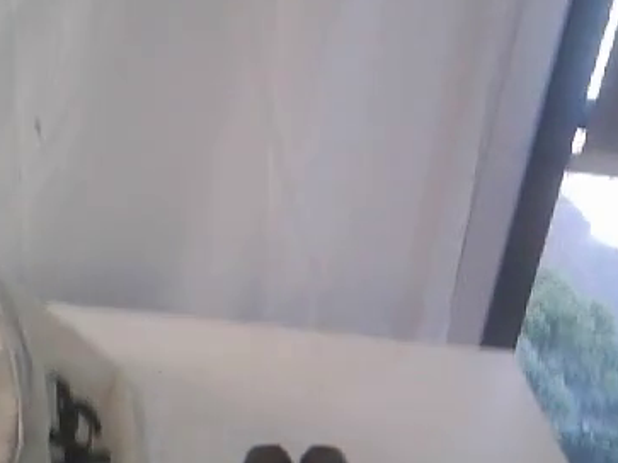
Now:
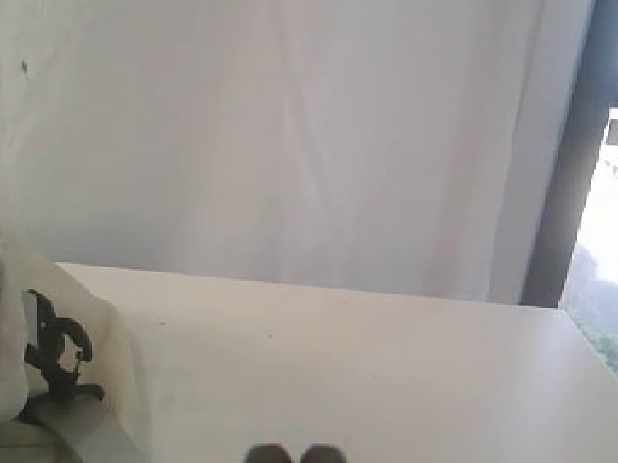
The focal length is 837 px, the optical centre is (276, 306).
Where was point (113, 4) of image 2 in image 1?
[119, 78]
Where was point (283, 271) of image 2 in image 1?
[269, 312]
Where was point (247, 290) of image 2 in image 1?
[237, 335]
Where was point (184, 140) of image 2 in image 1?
[182, 196]
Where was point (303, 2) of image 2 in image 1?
[292, 81]
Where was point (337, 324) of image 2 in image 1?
[316, 373]
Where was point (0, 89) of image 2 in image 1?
[15, 149]
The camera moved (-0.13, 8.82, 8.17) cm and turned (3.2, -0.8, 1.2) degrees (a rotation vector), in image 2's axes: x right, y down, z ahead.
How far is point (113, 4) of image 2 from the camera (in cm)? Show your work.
Same point in image 1: (119, 78)
Lens distortion: small
Without the rotation = (119, 78) rotated by (-3.2, 0.8, -1.2) degrees = (129, 131)
Shift in y = 131 − 4 = 127 px
Pixels from centre = 131 − 306 = -175 px
Depth = (focal length × move down − pixels from centre × move ahead) ÷ shift = (837 × 8.82 − (-175) × 8.17) ÷ 127 = (7382.34 − (-1429.75)) ÷ 127 = 8812.09 ÷ 127 = 69.4 cm
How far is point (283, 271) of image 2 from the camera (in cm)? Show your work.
Same point in image 1: (269, 312)
Lens distortion: small
Without the rotation = (269, 312) rotated by (-3.2, 0.8, -1.2) degrees = (281, 359)
Shift in y = 359 − 271 = 88 px
Pixels from centre = 359 − 306 = 53 px
Depth = (focal length × move down − pixels from centre × move ahead) ÷ shift = (837 × 8.82 − 53 × 8.17) ÷ 88 = (7382.34 − 433.01) ÷ 88 = 6949.33 ÷ 88 = 79.0 cm
